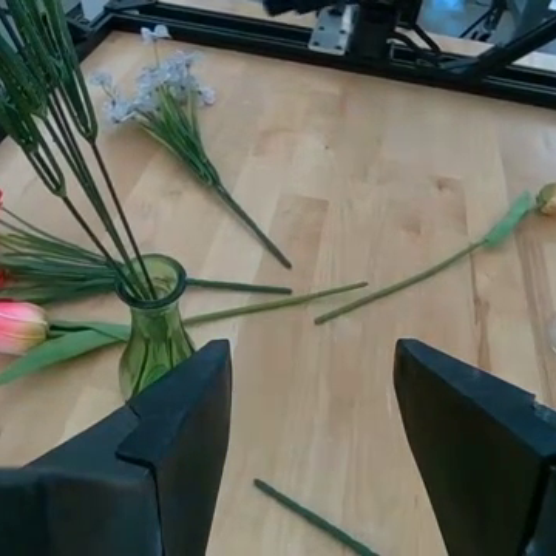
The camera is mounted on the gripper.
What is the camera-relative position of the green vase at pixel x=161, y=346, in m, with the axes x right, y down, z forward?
(-0.059, 0.036, 0.284)
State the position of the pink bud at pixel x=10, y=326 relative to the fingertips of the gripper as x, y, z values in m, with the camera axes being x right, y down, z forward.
(-0.183, 0.010, 0.227)
